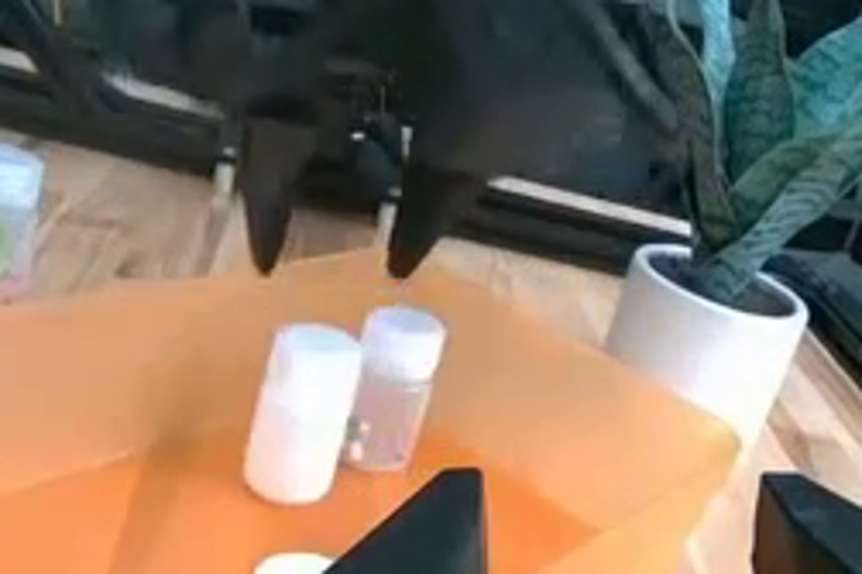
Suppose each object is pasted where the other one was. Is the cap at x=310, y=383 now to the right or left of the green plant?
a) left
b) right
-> b)
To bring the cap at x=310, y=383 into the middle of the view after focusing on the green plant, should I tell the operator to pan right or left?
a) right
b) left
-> b)
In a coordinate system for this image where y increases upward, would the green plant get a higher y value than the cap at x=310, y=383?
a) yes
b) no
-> a)
